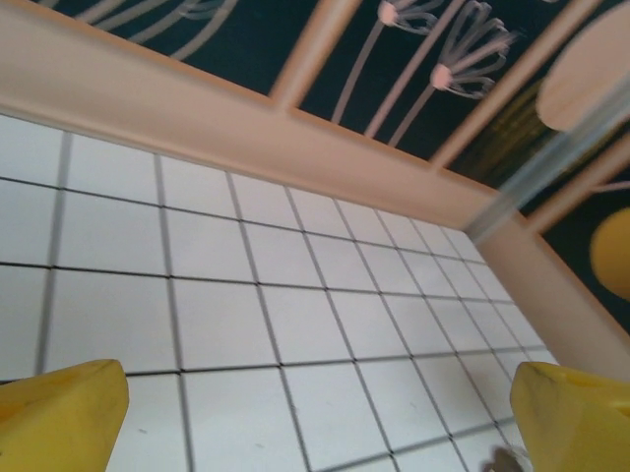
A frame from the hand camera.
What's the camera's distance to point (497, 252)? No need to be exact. 91 cm.
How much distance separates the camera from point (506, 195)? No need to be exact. 89 cm.
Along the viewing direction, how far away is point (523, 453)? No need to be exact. 49 cm.
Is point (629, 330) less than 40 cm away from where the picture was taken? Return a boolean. False
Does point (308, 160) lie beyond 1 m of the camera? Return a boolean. False
